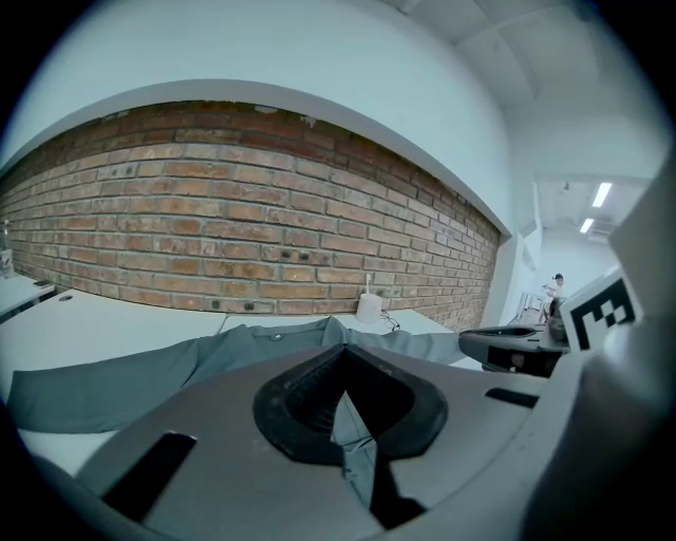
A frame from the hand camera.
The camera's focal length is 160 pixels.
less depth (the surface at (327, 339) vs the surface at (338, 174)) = The surface at (327, 339)
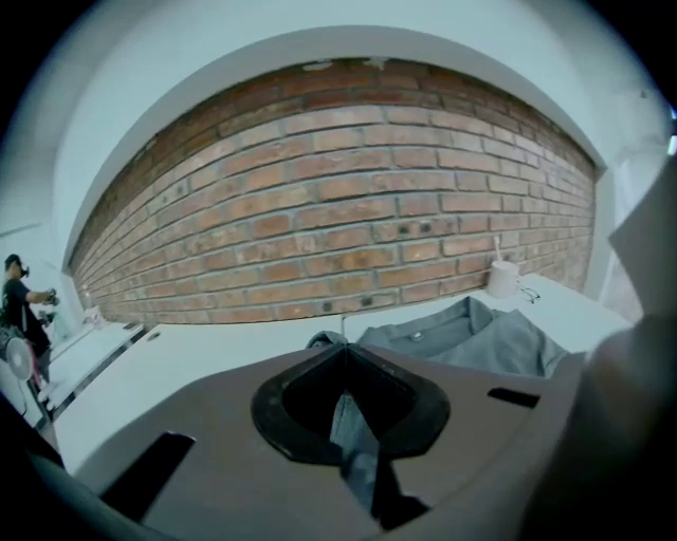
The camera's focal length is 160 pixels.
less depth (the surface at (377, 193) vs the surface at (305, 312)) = The surface at (377, 193)
